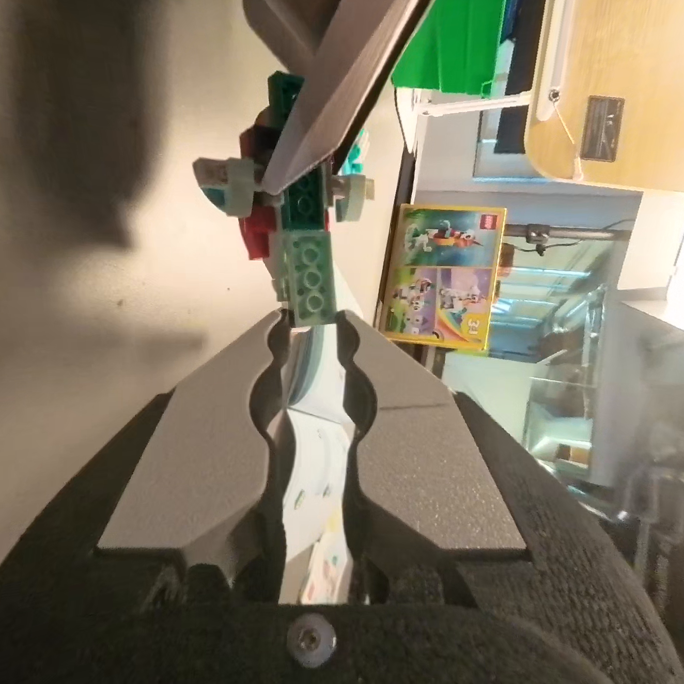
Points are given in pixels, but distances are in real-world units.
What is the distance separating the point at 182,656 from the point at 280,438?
24.1cm

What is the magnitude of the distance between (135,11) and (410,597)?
0.546 feet

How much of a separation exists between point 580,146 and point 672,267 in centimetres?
37.8

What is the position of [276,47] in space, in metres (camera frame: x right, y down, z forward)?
(-0.026, -0.110, 0.157)

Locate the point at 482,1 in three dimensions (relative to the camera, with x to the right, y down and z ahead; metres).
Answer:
(0.103, -0.255, 0.328)

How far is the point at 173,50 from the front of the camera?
141mm

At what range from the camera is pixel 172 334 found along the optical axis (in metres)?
0.159

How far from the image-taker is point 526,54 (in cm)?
167.3

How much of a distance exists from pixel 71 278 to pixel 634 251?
85.0 cm

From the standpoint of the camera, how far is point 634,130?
500 mm

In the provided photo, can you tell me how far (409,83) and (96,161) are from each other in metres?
0.427

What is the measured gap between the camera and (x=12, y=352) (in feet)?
0.325

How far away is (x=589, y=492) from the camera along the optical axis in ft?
16.772

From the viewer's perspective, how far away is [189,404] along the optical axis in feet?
0.296

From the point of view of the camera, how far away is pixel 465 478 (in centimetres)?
7.6

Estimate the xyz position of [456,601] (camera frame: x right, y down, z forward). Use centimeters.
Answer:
(1.7, 3.9, 6.2)

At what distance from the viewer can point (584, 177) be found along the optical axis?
50.0 centimetres

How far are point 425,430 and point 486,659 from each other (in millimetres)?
42
